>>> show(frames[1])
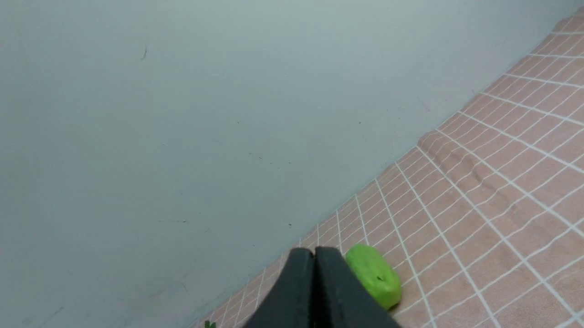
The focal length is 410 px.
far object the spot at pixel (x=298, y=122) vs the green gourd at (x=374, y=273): The spot at pixel (x=298, y=122)
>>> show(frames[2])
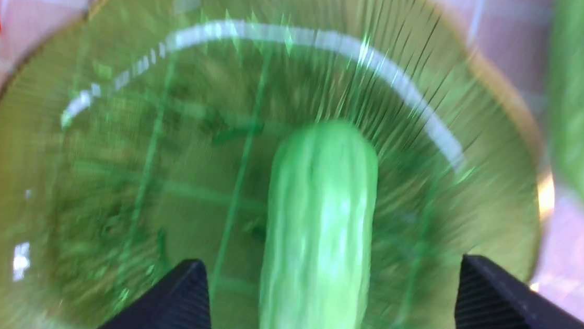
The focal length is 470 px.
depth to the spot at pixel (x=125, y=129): 231 millimetres
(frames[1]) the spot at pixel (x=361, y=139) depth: 669 millimetres
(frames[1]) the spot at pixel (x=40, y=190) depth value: 609 millimetres
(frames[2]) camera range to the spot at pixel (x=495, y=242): 220 millimetres
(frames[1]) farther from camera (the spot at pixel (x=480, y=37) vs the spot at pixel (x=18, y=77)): The spot at pixel (x=480, y=37)
